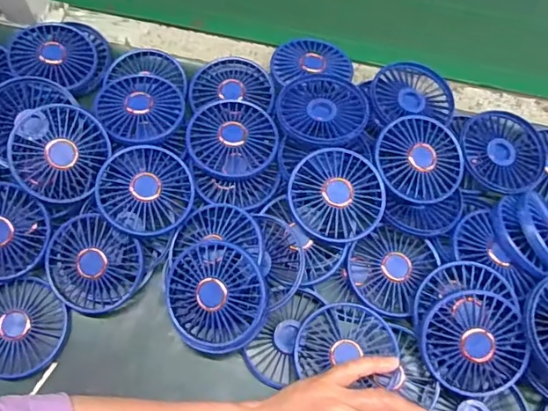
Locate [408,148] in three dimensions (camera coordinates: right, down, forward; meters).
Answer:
(0.128, -0.055, 0.504)

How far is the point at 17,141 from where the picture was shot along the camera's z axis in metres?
0.442

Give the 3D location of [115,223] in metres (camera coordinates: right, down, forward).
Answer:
(-0.140, 0.015, 0.447)

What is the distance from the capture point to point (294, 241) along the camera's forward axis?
0.466 metres

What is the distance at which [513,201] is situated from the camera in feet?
1.640

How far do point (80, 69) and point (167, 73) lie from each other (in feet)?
0.296

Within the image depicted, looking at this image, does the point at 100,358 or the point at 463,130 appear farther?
the point at 463,130

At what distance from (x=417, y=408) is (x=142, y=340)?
0.794 ft

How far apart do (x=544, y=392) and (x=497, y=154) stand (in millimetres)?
223

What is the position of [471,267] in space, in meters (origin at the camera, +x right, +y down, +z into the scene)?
(0.171, 0.054, 0.463)

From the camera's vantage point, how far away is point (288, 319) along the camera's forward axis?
0.471 metres

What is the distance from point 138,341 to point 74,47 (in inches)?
12.20

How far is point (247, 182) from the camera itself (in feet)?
1.602

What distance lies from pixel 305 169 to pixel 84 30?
0.291 meters

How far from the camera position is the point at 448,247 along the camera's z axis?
0.491 m

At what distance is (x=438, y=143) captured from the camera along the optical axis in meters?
0.511

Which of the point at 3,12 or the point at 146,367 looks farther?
the point at 3,12

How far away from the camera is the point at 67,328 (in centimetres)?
45.7

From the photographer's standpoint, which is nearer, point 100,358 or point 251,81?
point 100,358

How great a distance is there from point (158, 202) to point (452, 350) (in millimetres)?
289

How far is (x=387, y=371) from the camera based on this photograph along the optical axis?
1.437 feet
